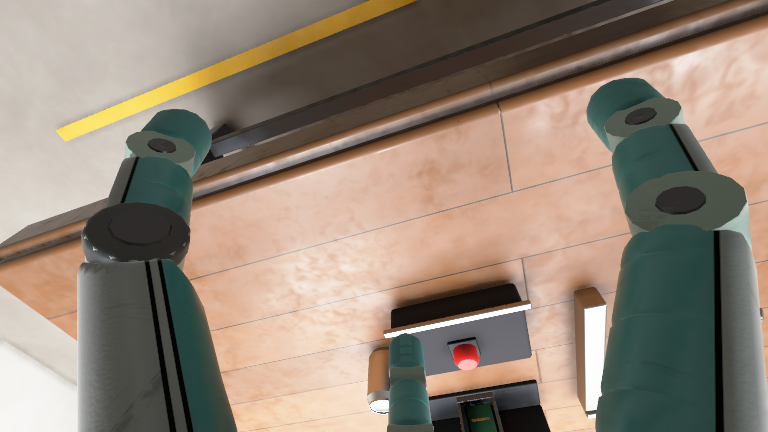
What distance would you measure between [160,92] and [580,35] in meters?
1.367

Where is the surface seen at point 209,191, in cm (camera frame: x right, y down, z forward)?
(-28.5, -4.0, 54.7)

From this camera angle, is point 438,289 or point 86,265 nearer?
point 86,265

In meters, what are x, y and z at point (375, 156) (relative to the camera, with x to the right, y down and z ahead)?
(-0.012, -0.085, 0.477)

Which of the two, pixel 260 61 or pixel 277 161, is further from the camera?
pixel 260 61

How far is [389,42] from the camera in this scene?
45.49 inches

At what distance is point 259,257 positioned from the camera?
58.7 cm

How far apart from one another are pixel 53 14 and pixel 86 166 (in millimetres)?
584

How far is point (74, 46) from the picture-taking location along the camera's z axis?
117.2cm

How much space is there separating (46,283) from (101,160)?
103.4cm

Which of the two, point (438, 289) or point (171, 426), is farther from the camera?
point (438, 289)

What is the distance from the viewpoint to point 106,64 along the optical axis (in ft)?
3.949

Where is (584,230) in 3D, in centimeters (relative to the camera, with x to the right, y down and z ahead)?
(32.8, 2.4, 54.8)

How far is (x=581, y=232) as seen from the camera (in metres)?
0.550

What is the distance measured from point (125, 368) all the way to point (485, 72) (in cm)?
53.5

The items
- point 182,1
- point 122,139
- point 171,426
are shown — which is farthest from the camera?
point 122,139

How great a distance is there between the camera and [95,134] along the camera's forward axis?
1.353 metres

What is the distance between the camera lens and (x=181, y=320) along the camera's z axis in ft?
0.191

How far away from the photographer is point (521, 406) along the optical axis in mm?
846

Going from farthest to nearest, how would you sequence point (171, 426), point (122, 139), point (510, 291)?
point (122, 139) → point (510, 291) → point (171, 426)

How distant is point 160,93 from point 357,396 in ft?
4.128

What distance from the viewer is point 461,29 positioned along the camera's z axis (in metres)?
1.131

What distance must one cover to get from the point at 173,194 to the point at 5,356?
323.2cm
